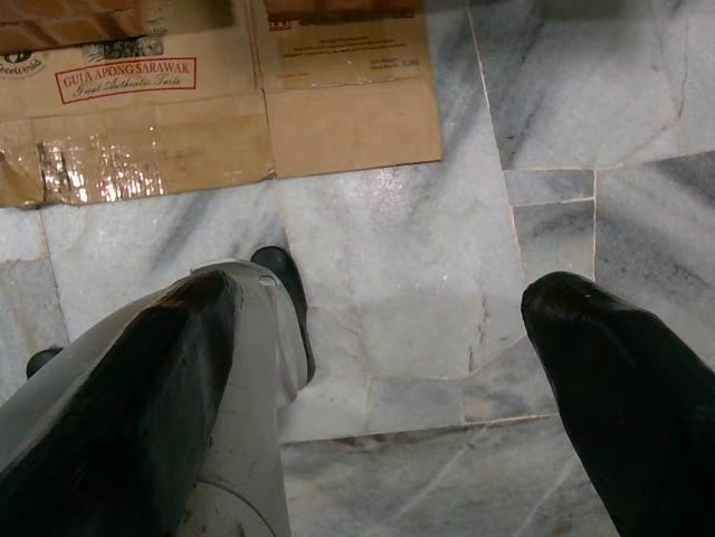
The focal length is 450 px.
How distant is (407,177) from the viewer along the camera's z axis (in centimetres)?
61.7

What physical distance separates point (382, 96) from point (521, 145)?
0.204 m

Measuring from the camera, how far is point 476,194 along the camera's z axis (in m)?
0.624

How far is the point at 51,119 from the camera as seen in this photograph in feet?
1.890

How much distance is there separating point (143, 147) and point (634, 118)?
676 millimetres

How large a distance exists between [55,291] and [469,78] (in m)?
0.623

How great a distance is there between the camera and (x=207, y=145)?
0.593 meters

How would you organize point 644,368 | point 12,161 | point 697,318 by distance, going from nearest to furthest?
point 644,368, point 12,161, point 697,318

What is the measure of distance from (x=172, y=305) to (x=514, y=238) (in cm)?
60.7

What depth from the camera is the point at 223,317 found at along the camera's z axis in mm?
91

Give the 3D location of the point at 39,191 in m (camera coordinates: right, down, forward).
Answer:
(-0.411, -0.091, 0.577)

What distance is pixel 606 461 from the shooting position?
7.5cm

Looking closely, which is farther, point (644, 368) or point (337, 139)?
point (337, 139)

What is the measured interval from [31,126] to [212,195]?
0.789 feet

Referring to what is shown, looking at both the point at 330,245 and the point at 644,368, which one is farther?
the point at 330,245

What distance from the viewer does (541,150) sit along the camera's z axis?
63.0 centimetres

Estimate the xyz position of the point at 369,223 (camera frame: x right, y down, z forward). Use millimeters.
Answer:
(14, -54, 616)

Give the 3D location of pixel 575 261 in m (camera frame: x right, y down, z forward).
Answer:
(0.307, -0.002, 0.638)

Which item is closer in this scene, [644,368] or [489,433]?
[644,368]

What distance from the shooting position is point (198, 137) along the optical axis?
1.943 ft

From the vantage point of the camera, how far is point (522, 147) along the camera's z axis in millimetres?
628

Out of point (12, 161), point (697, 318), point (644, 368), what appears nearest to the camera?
point (644, 368)

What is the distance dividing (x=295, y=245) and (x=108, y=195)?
25.1cm
